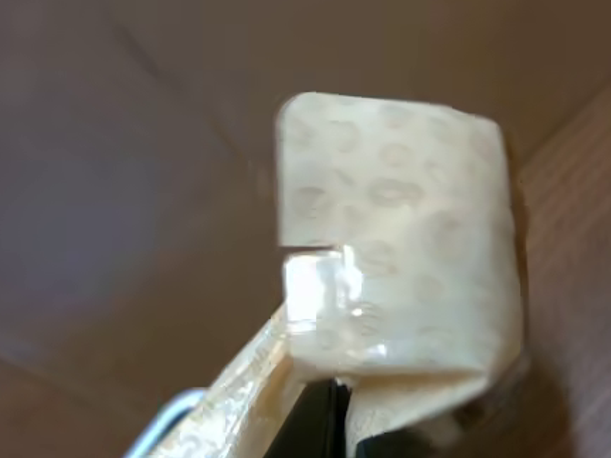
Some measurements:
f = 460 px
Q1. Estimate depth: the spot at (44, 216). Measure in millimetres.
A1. It's 205 millimetres away.

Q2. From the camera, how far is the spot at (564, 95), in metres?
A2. About 0.286 metres from the camera.

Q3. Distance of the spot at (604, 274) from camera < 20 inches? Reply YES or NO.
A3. YES.

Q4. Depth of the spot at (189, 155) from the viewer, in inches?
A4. I'd estimate 8.5 inches.

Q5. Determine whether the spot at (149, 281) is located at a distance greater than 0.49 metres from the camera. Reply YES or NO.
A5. NO.

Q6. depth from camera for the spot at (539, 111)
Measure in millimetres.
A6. The depth is 283 millimetres.

